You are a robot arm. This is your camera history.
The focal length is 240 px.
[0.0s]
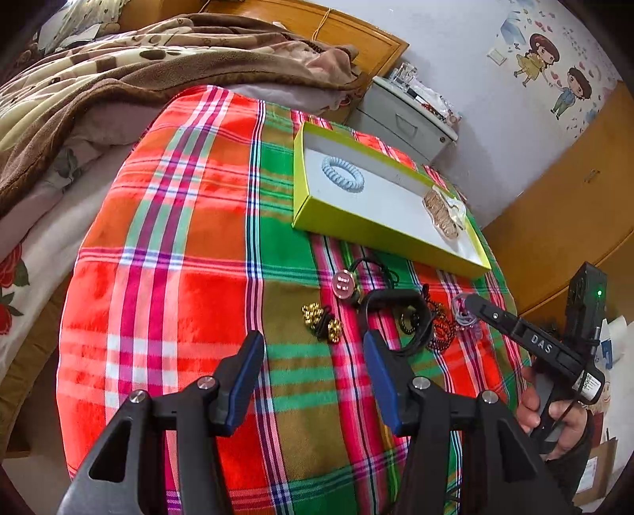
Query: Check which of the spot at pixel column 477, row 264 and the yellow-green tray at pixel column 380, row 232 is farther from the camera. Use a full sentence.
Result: Comparing how far the spot at pixel column 477, row 264 and the yellow-green tray at pixel column 380, row 232 are from the camera, the farther is the spot at pixel column 477, row 264.
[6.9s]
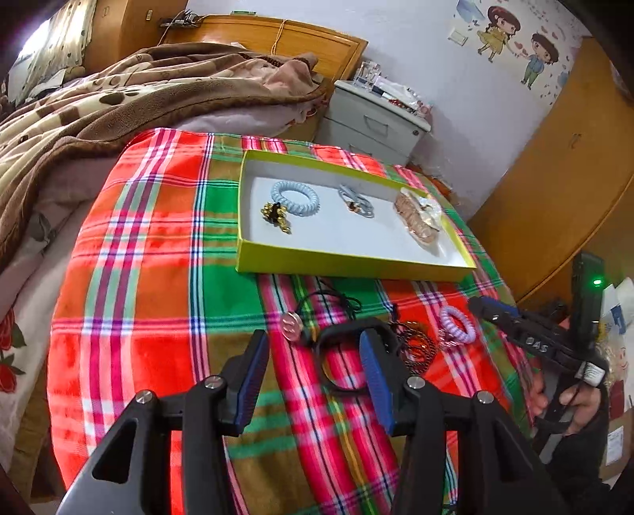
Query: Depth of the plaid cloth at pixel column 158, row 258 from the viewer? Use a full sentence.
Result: The camera is separated from the plaid cloth at pixel column 158, row 258 by 16.3 cm.
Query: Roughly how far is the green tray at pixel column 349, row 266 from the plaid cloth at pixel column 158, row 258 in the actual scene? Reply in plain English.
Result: Straight-line distance, the green tray at pixel column 349, row 266 to the plaid cloth at pixel column 158, row 258: 15.6 cm.
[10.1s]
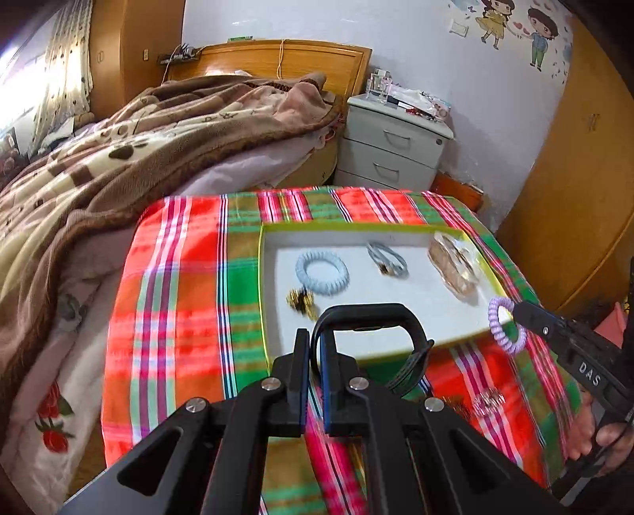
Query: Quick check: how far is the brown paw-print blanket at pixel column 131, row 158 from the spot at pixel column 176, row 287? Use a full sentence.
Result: The Euclidean distance from the brown paw-print blanket at pixel column 131, row 158 to the spot at pixel column 176, row 287 measures 53.6 cm.
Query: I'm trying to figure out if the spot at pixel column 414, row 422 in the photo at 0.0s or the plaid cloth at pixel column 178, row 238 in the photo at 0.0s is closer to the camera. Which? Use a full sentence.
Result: The nearer to the camera, of the spot at pixel column 414, row 422 in the photo at 0.0s and the plaid cloth at pixel column 178, row 238 in the photo at 0.0s, is the spot at pixel column 414, row 422 in the photo at 0.0s.
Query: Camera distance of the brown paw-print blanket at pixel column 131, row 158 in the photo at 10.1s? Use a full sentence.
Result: Along the camera's viewing axis, the brown paw-print blanket at pixel column 131, row 158 in the photo at 10.1s is 46.3 cm out.
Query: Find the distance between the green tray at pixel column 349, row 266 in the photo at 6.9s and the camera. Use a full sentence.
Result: The z-distance from the camera to the green tray at pixel column 349, row 266 in the photo at 6.9s is 20.0 cm.
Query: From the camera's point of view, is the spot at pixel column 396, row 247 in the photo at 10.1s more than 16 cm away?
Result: Yes.
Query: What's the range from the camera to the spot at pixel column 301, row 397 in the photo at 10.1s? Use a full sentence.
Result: The camera is separated from the spot at pixel column 301, row 397 in the photo at 10.1s by 7.4 cm.
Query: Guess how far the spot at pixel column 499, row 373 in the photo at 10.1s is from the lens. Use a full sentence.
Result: The z-distance from the camera to the spot at pixel column 499, row 373 in the photo at 10.1s is 19.5 cm.
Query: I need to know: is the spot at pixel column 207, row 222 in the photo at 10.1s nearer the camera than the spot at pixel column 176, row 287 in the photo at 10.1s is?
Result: No.
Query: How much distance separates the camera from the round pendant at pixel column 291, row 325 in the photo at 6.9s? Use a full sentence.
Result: The round pendant at pixel column 291, row 325 in the photo at 6.9s appears at a camera distance of 15.6 cm.
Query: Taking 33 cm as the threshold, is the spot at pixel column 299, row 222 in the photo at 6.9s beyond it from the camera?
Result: No.
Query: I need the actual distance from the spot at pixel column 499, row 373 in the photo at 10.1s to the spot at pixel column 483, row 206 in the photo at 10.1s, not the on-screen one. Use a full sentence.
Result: The spot at pixel column 483, row 206 in the photo at 10.1s lies at a distance from the spot at pixel column 499, row 373 in the photo at 10.1s of about 119.0 cm.
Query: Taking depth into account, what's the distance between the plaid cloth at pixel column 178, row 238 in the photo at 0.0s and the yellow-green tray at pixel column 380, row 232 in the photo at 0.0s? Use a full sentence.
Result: A straight line from the plaid cloth at pixel column 178, row 238 in the photo at 0.0s to the yellow-green tray at pixel column 380, row 232 in the photo at 0.0s would be 15.6 cm long.
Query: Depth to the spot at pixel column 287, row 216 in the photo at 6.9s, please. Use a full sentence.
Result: The spot at pixel column 287, row 216 in the photo at 6.9s has a depth from the camera of 23.8 cm.
